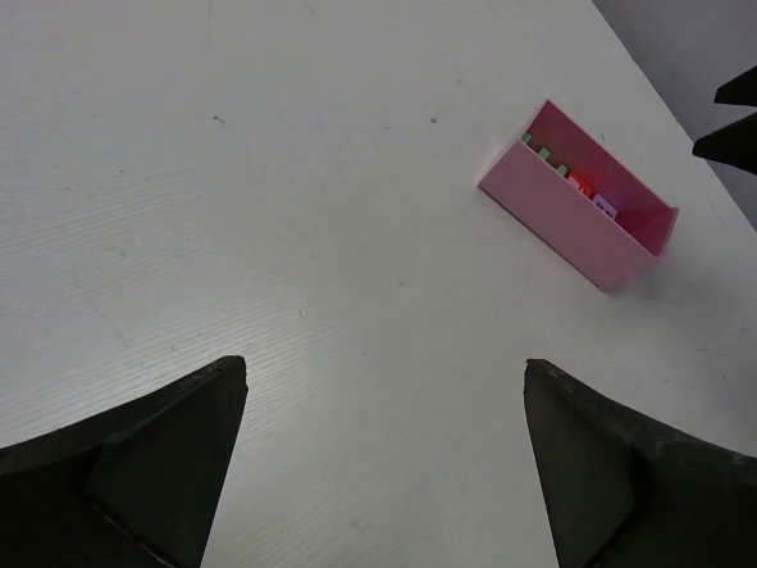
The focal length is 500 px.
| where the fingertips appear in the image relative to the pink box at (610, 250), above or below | Below. |
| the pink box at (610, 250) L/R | Right. |
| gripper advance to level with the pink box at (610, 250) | 10 inches. |
